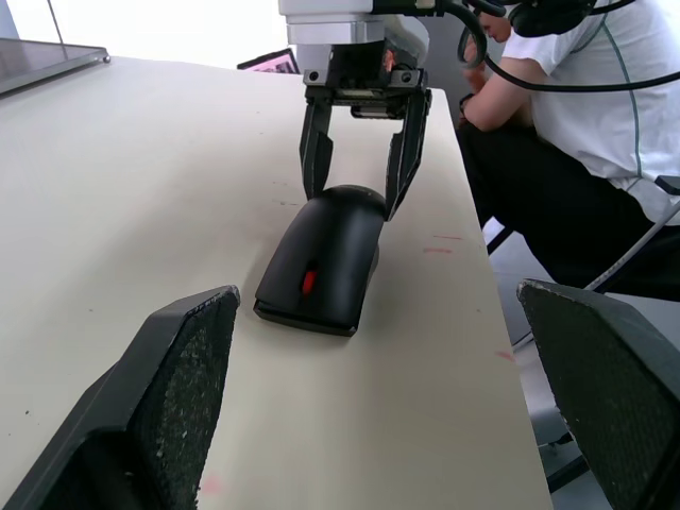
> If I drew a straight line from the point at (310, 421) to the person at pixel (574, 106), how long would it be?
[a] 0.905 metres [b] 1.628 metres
a
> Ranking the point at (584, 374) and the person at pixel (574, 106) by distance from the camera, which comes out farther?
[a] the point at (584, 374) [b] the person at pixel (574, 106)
b
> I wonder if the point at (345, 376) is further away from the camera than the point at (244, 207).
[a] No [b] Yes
a
